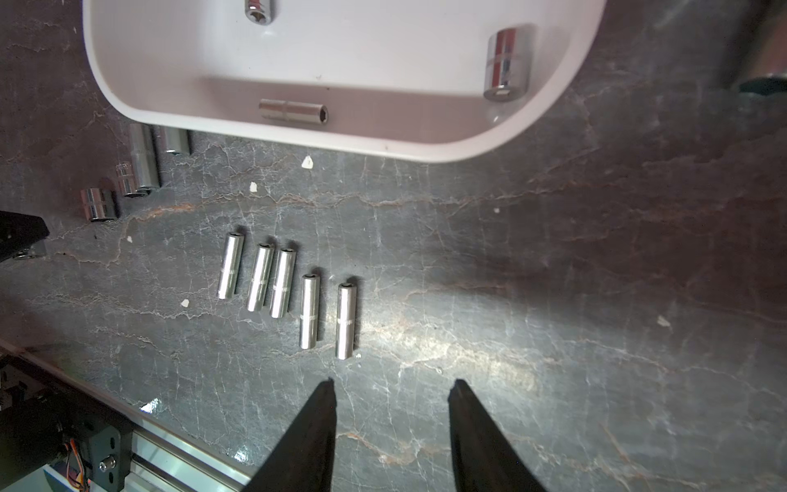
Question: Which one is closer to the fingertips here, the short socket at (x=345, y=310) or the long socket at (x=285, y=265)? Reply in plain English.
Answer: It would be the short socket.

